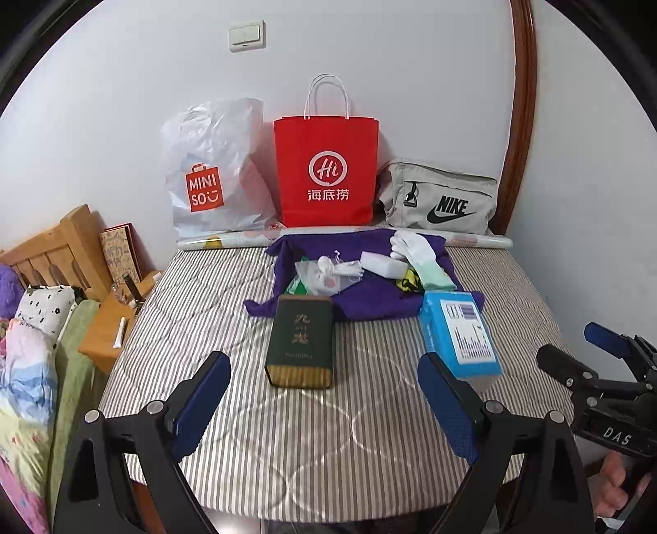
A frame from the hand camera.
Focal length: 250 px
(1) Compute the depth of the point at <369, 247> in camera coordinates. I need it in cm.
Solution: 53.8 cm
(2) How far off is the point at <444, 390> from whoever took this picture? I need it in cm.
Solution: 8.5 cm
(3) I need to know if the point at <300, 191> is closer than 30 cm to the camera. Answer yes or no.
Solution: no
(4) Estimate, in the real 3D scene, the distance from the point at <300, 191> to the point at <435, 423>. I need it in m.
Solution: 0.531 m
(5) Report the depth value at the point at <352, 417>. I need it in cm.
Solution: 28.8 cm
